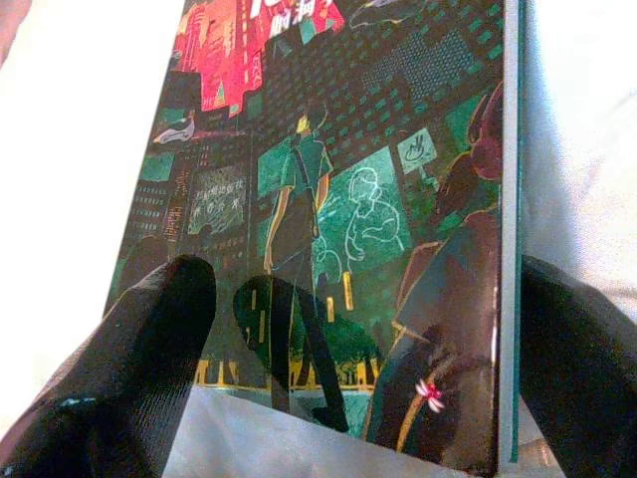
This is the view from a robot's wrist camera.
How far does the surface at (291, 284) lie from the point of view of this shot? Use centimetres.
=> Approx. 10.0 centimetres.
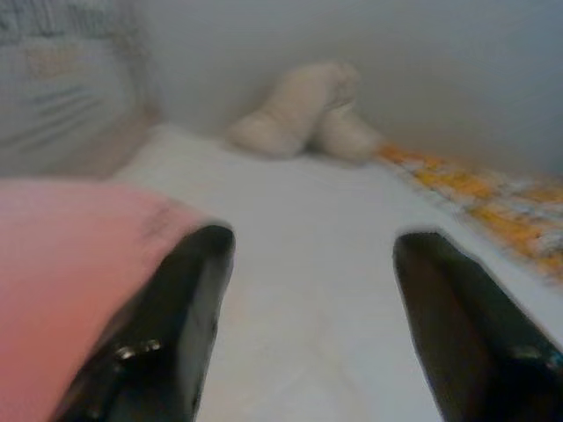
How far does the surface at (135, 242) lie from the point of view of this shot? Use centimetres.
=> Approx. 29.2 centimetres.
